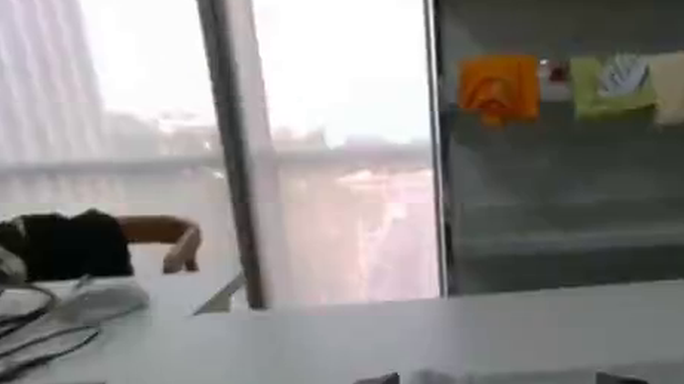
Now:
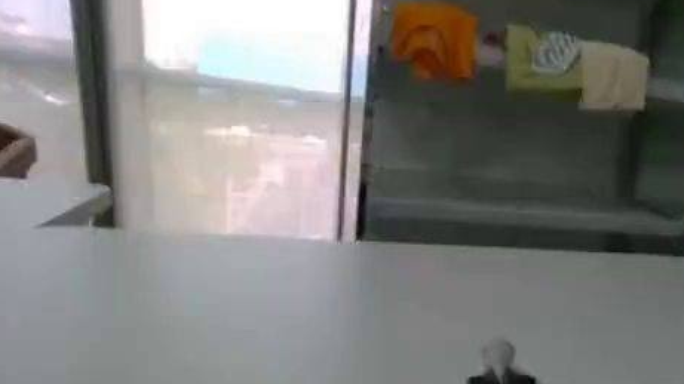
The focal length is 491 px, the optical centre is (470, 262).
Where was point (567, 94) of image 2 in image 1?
[640, 111]
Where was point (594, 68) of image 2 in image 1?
[666, 81]
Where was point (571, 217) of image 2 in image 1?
[663, 232]
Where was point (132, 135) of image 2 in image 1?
[266, 209]
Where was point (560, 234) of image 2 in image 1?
[661, 247]
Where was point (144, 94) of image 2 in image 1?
[276, 173]
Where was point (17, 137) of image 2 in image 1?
[185, 226]
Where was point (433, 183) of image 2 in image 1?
[522, 215]
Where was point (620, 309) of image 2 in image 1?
[671, 348]
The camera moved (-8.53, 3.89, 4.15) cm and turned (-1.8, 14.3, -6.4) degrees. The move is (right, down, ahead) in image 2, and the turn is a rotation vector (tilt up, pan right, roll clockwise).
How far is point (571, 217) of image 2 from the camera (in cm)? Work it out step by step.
Match in image 1: (663, 232)
Lens distortion: small
Corrected for the turn = (663, 232) rotated by (1.8, -14.3, 6.4) degrees = (535, 233)
Shift in x = 535 - 571 = -36 px
Pixels from centre = 535 - 470 = 65 px
Depth = (focal length * move right - pixels from centre * move ahead) / shift = (491 * (-8.53) - 65 * 4.15) / (-36) = (-4188.23 - 269.75) / (-36) = -4457.98 / (-36) = 123.8 cm
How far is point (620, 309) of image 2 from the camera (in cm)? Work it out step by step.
Match in image 1: (671, 348)
Lens distortion: small
Corrected for the turn = (671, 348) rotated by (1.8, -14.3, 6.4) degrees = (529, 341)
Shift in x = 529 - 620 = -91 px
Pixels from centre = 529 - 470 = 59 px
Depth = (focal length * move right - pixels from centre * move ahead) / shift = (491 * (-8.53) - 59 * 4.15) / (-91) = (-4188.23 - 244.85) / (-91) = -4433.08 / (-91) = 48.7 cm
